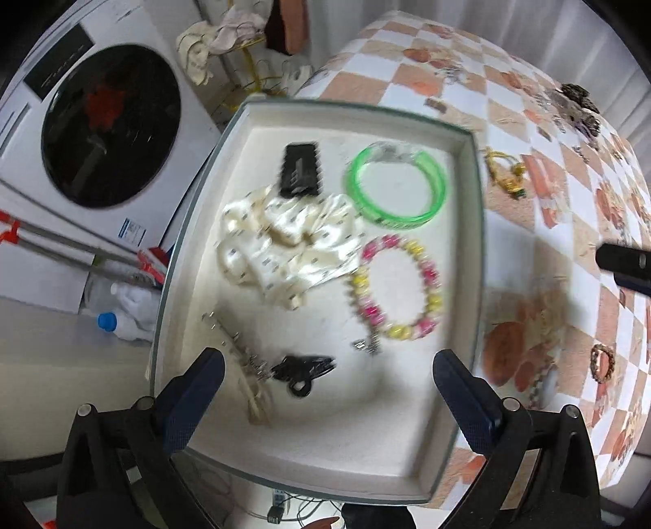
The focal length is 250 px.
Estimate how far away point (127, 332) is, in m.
0.58
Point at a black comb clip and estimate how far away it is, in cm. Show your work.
Location: (300, 169)
Endpoints: (280, 171), (319, 169)
Size in the image = √((319 − 280)² + (171 − 169)²) = 39 px
Physical size ≈ 2.9 cm
Distance from the camera = focal length × physical size / size in the image = 250 × 2.9 / 39 = 18.6 cm
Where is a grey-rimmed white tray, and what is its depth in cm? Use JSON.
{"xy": [474, 252], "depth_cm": 15.6}
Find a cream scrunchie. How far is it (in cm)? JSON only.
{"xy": [284, 243], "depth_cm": 16.1}
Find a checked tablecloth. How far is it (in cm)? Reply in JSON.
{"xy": [529, 195], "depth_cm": 18.6}
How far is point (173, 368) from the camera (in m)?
0.16
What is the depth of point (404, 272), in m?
0.17
